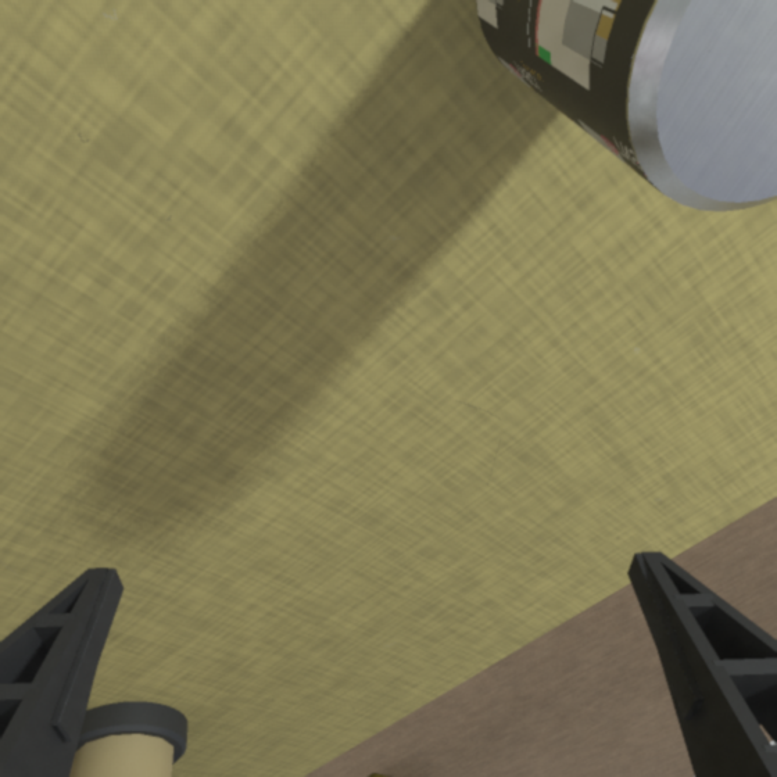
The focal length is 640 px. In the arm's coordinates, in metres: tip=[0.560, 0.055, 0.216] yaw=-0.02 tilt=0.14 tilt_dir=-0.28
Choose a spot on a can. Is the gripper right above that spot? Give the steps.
Can: at (656, 86)
Spot straight below the gripper: (300, 153)
Gap right in the picture ≈ 0.067 m
Gap up in the picture ≈ 0.051 m
Picture right, in the arm's axes = (cos(yaw), sin(yaw)) = (cos(-0.02), sin(-0.02)) = (1.000, -0.020)
Picture up, in the arm's axes = (-sin(yaw), cos(yaw)) = (0.020, 1.000)
Move = gap right × picture right + gap up × picture up = 0.067 × (1.000, -0.020) + 0.051 × (0.020, 1.000) = (0.068, 0.050) m
New position = tip + move = (0.560, 0.055) + (0.068, 0.050) = (0.628, 0.105) m
Distance to move = √(0.068² + 0.050²) = 0.084 m
Lined up (within 0.02 m)? 0.084 ≥ 0.02, so no
